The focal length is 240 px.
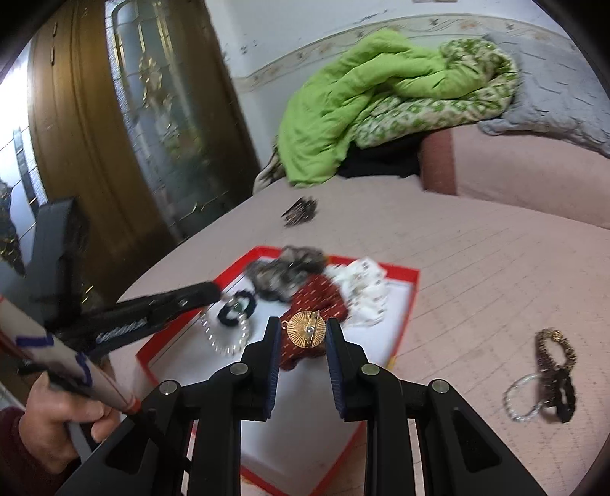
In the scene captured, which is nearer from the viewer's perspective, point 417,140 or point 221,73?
point 417,140

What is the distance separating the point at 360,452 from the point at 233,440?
0.470 feet

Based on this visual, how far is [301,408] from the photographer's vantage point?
0.572ft

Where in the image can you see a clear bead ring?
(508,402)

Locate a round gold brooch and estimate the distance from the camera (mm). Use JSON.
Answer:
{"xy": [306, 331], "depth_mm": 123}

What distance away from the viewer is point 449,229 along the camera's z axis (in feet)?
1.148

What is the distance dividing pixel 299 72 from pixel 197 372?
113.8 centimetres

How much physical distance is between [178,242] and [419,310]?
3.238 feet

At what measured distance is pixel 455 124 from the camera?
419mm

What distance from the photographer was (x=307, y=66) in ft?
2.468

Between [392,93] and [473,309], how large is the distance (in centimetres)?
64.3

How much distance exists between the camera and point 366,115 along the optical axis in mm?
587

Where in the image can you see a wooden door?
[95, 133]

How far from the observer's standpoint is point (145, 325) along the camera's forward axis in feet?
0.348

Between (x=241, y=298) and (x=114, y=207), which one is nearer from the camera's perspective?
(x=241, y=298)

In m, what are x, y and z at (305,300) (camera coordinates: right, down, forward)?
(0.004, 0.035, 0.219)

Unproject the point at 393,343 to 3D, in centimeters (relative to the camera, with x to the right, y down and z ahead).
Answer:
(9.1, 7.8, 20.8)

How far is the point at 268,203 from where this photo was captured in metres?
0.665

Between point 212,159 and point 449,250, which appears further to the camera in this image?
point 212,159

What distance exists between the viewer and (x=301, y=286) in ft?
0.841
